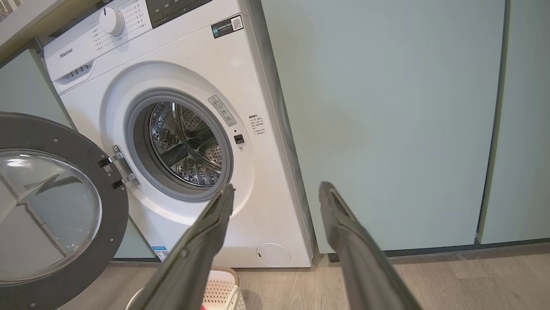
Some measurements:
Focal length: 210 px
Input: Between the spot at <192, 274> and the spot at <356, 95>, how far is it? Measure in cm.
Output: 45.2 cm.
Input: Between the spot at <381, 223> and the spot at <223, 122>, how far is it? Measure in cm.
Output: 49.3 cm.
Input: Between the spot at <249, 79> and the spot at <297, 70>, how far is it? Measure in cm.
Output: 10.3 cm.
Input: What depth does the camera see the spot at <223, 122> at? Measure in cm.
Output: 52.6 cm.
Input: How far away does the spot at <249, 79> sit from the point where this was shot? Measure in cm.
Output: 45.2 cm.
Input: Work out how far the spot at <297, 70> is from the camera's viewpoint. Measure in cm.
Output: 43.6 cm.
